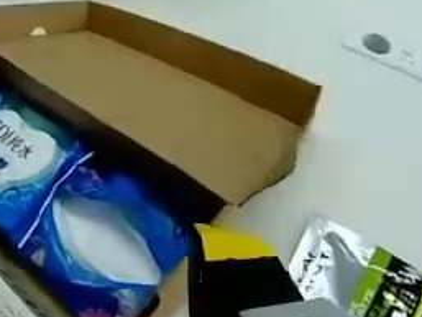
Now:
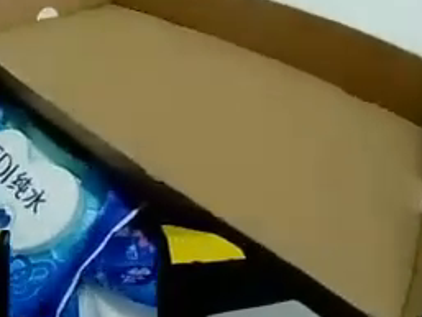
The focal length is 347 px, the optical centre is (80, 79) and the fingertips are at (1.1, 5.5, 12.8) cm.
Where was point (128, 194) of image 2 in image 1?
[88, 143]
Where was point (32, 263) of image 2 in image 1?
[21, 191]
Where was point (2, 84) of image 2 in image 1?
[5, 78]
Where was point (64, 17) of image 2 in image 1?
[51, 35]
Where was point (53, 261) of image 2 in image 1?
[36, 189]
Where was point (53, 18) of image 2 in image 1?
[42, 35]
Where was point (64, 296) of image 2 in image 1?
[43, 205]
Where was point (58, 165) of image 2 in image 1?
[40, 130]
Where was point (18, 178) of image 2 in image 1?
[14, 139]
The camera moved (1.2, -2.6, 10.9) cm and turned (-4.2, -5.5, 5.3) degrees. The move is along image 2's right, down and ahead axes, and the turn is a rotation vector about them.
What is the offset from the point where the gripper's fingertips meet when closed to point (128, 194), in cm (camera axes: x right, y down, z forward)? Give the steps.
In image 1: (88, 143)
Lens distortion: small
Corrected for the turn = (88, 143) rotated by (4.2, 5.5, -5.3) degrees = (126, 115)
Disparity in y = 115 - 194 = -79 px
Pixels from centre = 115 - 79 = 36 px
Depth = (focal length * move down - pixels from centre * move ahead) / disparity = (347 * (-2.6) - 36 * 10.9) / (-79) = (-902.2 - 392.4) / (-79) = -1294.6 / (-79) = 16.4 cm
Right of the camera ~ 2.3 cm
Down from the camera ~ 5.6 cm
Offset = (right, down, depth) - fingertips = (2.3, 5.6, 16.4) - (1.1, 5.5, 12.8) = (1.2, 0.1, 3.6) cm
Would the fingertips close on that exact spot? no
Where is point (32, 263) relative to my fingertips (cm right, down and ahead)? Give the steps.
In image 1: (21, 191)
Lens distortion: too large to triangulate
Depth by eye ~ 16.4 cm
Right of the camera ~ -2.6 cm
Down from the camera ~ 9.7 cm
Offset = (right, down, depth) - fingertips = (-2.6, 9.7, 16.4) - (1.1, 5.5, 12.8) = (-3.7, 4.2, 3.6) cm
Would the fingertips close on that exact spot? no
